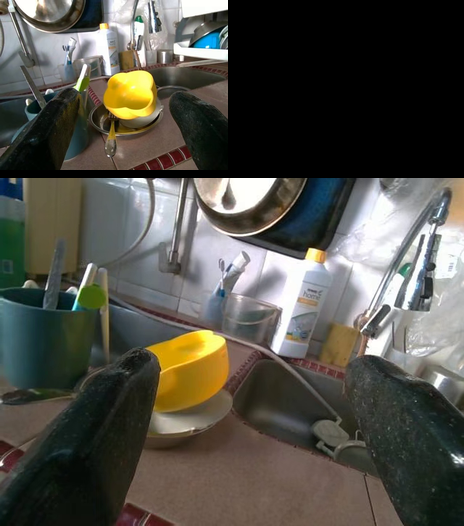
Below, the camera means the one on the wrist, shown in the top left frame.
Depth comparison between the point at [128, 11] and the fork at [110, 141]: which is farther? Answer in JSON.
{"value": "point at [128, 11]"}
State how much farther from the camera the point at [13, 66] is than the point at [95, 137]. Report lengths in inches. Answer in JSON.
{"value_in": 12.4}
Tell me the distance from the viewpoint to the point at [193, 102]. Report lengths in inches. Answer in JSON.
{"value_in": 3.1}
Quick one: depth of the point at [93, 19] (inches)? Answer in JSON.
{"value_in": 23.9}
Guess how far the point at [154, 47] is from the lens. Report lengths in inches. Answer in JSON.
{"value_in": 27.0}
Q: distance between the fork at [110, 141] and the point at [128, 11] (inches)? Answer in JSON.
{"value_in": 26.0}
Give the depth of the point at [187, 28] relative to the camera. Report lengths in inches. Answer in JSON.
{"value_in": 32.5}
